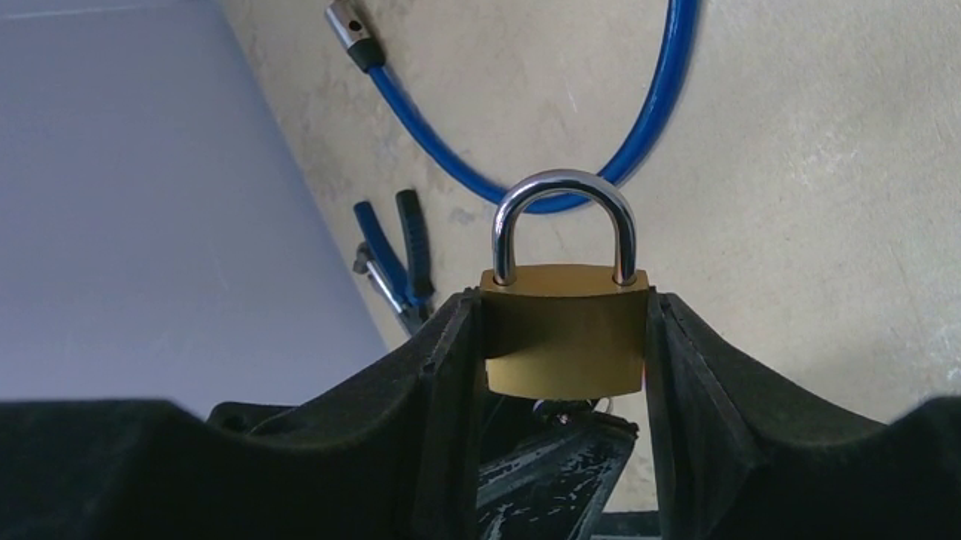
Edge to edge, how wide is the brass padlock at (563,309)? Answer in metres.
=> approximately 0.039 metres
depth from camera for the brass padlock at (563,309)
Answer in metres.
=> approximately 0.146 metres
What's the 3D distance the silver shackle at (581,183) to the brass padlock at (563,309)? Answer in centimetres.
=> approximately 2.9 centimetres
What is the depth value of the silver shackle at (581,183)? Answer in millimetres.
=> approximately 145 millimetres
